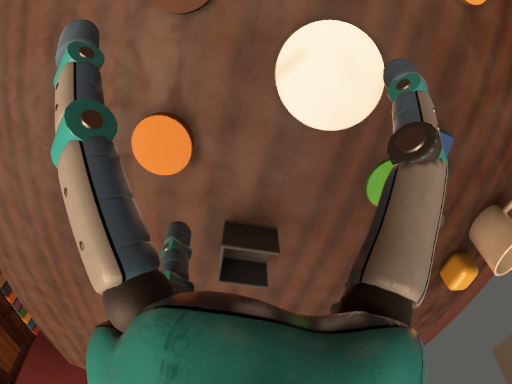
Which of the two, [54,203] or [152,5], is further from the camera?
[54,203]

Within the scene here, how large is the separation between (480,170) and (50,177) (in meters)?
0.549

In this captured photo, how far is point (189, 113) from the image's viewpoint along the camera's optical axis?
0.749ft

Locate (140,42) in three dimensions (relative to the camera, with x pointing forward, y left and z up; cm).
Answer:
(19.2, 10.2, 13.2)

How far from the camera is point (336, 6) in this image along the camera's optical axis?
6.99 inches

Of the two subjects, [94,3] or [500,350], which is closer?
[94,3]

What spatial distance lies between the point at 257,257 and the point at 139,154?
0.182 metres

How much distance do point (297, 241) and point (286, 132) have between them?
0.135 metres

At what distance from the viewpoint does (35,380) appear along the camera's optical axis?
1.571 meters

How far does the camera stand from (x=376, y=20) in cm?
18.1

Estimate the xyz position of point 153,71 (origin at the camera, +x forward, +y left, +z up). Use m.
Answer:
(0.207, 0.091, 0.107)

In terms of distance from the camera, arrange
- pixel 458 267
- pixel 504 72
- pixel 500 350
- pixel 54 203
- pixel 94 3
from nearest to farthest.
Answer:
pixel 94 3, pixel 504 72, pixel 54 203, pixel 458 267, pixel 500 350

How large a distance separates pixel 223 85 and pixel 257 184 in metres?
0.104

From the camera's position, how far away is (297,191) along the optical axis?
0.272 metres

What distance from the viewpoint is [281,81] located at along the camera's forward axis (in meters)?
0.209

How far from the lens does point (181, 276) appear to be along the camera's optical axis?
122 millimetres

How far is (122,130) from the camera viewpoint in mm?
234

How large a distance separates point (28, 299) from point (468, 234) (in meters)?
0.895

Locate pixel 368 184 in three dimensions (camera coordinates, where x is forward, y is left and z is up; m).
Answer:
(0.262, -0.119, 0.008)

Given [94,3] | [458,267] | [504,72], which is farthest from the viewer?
[458,267]

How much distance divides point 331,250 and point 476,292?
2635 mm

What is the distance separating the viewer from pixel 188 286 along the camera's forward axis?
11.9cm

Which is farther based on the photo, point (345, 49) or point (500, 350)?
point (500, 350)
